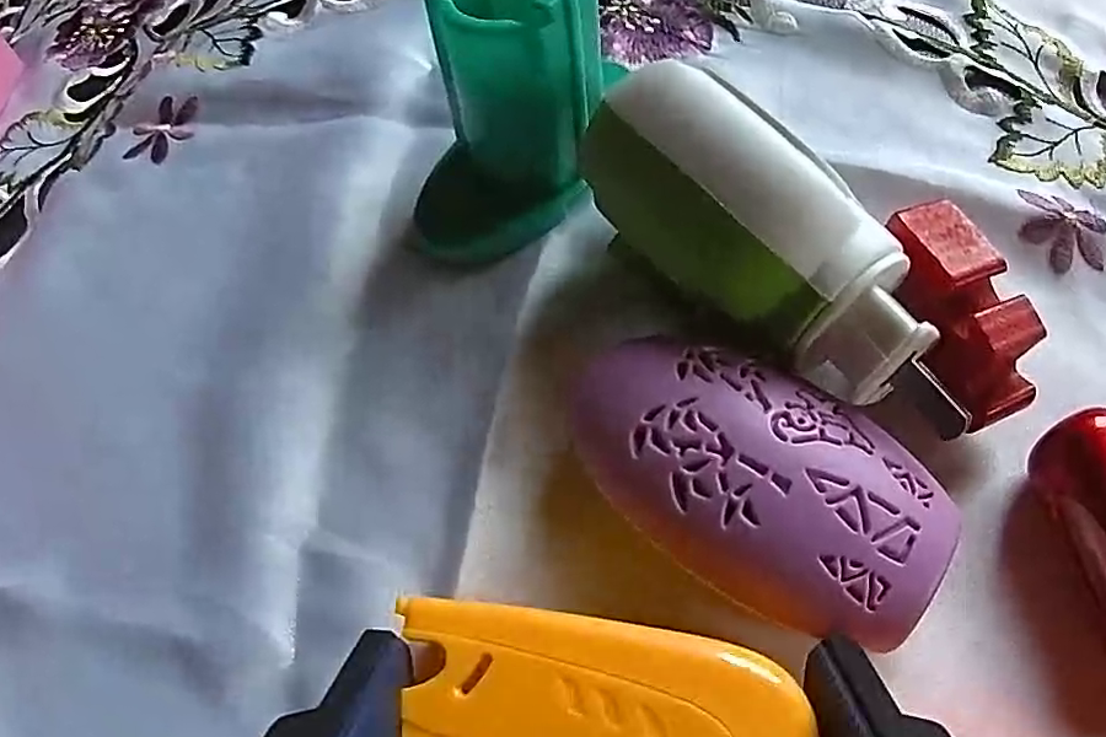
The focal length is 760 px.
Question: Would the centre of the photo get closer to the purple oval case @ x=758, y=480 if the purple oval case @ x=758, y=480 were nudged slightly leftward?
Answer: Yes.

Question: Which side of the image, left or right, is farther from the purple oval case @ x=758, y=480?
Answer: Left.

